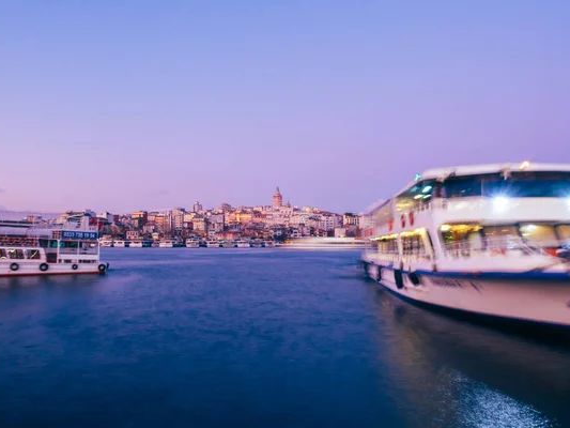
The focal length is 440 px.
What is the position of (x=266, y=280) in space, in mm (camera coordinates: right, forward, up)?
(-2151, 52339, -7872)

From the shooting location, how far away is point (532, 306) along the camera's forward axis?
17728mm

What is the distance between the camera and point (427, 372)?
1554 centimetres

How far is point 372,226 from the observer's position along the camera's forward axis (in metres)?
48.6

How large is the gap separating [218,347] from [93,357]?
516 centimetres

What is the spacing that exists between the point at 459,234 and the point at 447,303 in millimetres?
3860

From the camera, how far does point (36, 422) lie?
11424 millimetres

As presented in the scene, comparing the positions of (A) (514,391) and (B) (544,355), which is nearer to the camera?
(A) (514,391)

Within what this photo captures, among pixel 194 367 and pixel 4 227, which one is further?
pixel 4 227

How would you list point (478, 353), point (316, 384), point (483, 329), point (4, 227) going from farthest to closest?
point (4, 227), point (483, 329), point (478, 353), point (316, 384)

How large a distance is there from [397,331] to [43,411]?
1609 centimetres

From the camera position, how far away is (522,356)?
16.5 meters

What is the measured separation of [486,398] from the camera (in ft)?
42.5

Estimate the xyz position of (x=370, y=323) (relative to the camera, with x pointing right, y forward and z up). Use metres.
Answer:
(4.76, 24.93, -6.12)

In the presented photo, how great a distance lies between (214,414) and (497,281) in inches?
501

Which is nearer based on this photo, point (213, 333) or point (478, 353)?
point (478, 353)

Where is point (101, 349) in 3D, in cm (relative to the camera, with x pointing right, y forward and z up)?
(-801, 1919, -589)

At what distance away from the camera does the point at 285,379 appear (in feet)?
49.7

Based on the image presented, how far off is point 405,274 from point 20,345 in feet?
71.0

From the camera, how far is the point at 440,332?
21032 millimetres

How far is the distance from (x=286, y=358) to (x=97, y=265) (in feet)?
141

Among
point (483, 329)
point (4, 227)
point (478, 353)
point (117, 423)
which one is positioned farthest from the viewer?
point (4, 227)

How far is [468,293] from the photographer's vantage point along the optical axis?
20.4 metres
